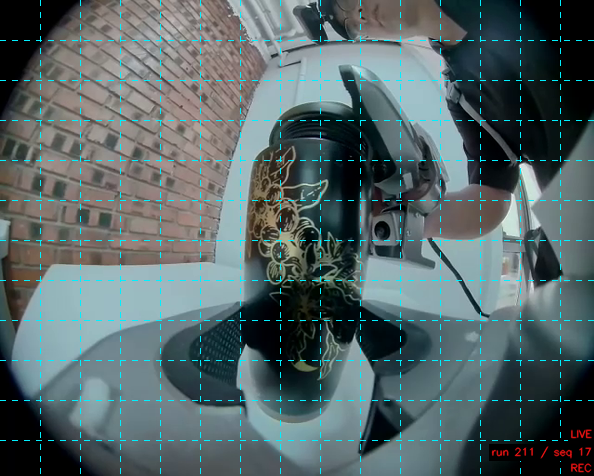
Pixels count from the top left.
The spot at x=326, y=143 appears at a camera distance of 78 millimetres.
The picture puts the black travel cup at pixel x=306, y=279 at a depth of 78 millimetres.
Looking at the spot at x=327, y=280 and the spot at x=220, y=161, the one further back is the spot at x=220, y=161.
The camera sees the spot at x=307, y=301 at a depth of 78 millimetres.
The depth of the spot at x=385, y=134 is 64 millimetres.
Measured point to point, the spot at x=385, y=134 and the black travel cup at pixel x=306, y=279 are 97 millimetres apart.
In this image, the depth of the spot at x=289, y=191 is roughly 81 millimetres.
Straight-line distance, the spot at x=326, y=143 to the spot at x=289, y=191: 39 millimetres.
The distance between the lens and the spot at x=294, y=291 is 79 millimetres.
